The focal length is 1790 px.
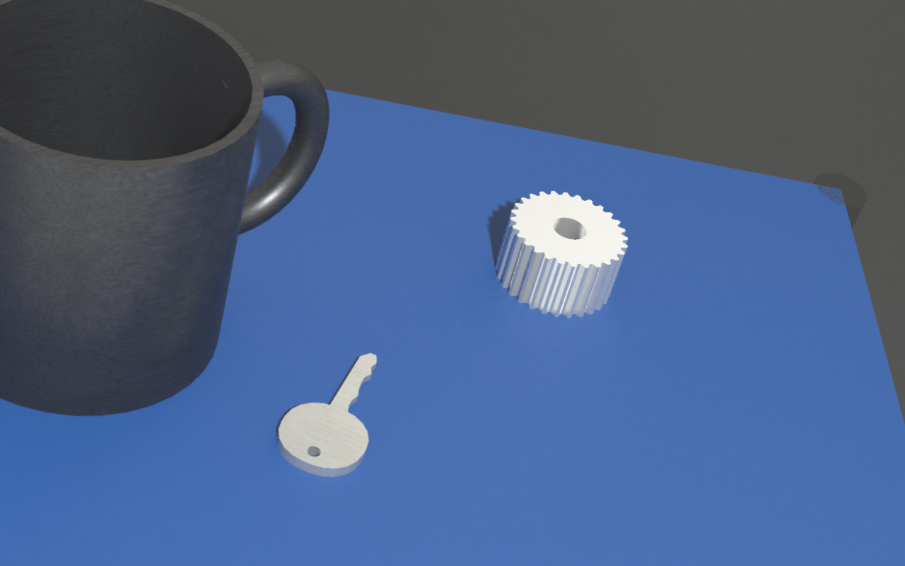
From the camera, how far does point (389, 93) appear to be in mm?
1352

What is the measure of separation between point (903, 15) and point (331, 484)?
56.9 centimetres

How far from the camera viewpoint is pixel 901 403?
100.5cm

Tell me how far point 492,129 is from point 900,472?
0.622 ft

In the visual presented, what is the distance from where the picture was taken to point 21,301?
45.7 cm

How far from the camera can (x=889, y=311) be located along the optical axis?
99.7 cm

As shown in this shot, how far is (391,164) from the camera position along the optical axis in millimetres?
603

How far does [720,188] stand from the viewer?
636mm

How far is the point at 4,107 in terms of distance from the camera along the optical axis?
0.497 m

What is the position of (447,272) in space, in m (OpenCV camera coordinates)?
(-0.002, -0.003, 0.564)

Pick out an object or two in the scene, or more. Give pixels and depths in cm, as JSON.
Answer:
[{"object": "mug", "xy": [129, 230], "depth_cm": 44.3}, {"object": "key", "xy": [328, 429], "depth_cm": 49.4}]

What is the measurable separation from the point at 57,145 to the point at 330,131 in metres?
0.118

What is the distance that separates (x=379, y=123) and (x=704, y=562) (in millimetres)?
207

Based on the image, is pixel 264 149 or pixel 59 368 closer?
pixel 59 368

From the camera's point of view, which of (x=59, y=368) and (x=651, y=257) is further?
(x=651, y=257)

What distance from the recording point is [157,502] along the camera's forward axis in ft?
1.521

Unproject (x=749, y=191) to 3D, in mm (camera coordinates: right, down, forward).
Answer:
(106, -33, 639)
